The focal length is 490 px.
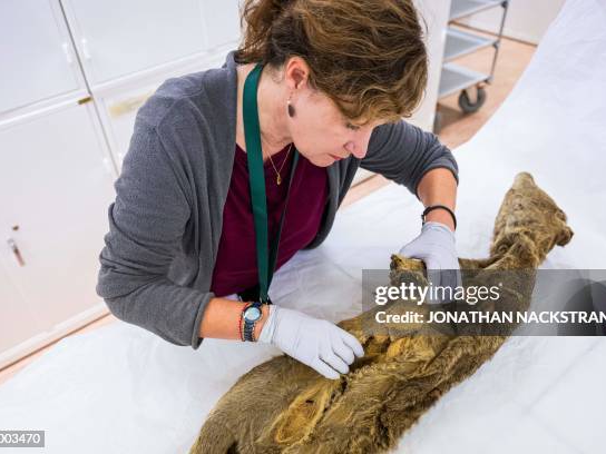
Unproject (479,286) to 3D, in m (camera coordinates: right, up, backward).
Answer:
(0.46, -0.15, -1.26)

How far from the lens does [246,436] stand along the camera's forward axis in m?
0.97

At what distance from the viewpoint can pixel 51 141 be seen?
66.9 inches

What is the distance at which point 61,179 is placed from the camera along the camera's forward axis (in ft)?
5.86

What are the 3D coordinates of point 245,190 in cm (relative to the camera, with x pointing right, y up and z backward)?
(-14, 9, -117)

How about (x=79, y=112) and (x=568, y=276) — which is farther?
(x=79, y=112)

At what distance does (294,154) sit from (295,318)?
40 centimetres

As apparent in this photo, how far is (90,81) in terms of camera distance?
5.55 ft

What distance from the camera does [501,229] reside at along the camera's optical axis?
142 centimetres

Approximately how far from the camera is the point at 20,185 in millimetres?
1685

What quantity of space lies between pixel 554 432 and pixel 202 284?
0.88 m

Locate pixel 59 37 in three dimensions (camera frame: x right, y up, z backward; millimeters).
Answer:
(-776, 606, -1551)

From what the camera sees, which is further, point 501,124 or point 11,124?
point 501,124

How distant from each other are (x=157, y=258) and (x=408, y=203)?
97 centimetres

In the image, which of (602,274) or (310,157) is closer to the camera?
(310,157)

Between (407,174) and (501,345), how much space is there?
576 millimetres

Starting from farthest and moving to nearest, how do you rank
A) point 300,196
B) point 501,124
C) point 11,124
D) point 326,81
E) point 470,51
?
1. point 470,51
2. point 501,124
3. point 11,124
4. point 300,196
5. point 326,81

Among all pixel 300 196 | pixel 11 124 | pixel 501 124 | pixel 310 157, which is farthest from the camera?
pixel 501 124

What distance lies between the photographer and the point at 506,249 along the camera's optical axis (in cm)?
135

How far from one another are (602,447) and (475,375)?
29cm

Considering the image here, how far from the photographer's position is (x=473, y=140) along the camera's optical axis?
1937 millimetres

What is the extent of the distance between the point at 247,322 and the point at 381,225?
2.32ft

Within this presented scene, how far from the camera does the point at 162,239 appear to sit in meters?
1.02
